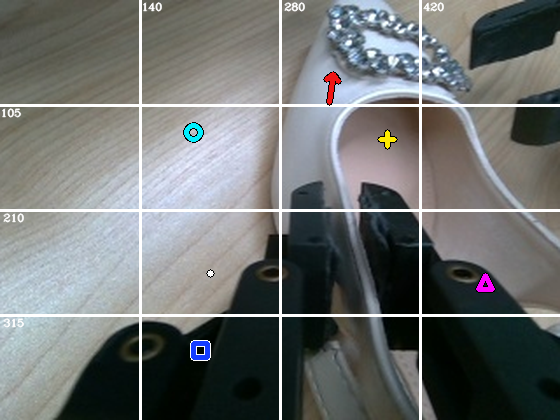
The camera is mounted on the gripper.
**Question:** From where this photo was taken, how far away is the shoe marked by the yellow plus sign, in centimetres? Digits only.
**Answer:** 14.2

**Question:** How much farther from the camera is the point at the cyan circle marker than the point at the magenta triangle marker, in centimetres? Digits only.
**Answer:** 8.2

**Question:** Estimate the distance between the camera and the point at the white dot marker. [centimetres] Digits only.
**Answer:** 13.1

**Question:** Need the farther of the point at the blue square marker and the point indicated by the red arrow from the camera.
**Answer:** point indicated by the red arrow

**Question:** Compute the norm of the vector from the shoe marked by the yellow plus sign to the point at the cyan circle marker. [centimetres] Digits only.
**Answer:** 7.4

